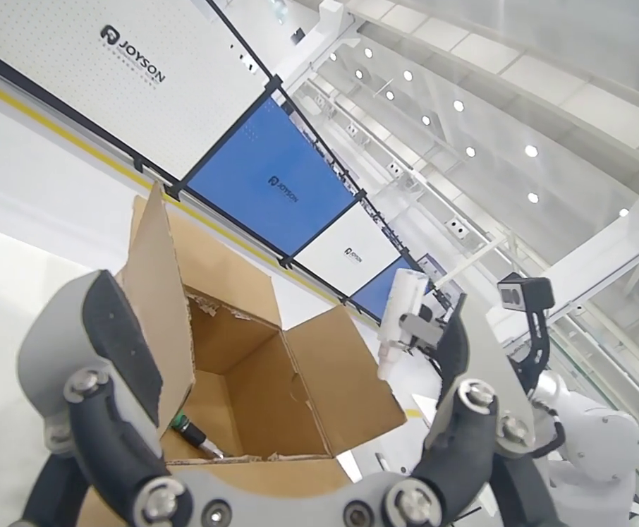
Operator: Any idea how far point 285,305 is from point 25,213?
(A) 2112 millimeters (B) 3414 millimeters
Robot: A
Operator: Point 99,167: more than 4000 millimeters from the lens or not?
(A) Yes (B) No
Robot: B
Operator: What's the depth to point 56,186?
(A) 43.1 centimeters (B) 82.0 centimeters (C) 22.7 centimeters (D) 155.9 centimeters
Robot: D
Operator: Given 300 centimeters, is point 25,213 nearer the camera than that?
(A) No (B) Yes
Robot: B
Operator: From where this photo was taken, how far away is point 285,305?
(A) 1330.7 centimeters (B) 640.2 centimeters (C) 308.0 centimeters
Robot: C
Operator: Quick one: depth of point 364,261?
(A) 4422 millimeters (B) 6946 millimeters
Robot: A
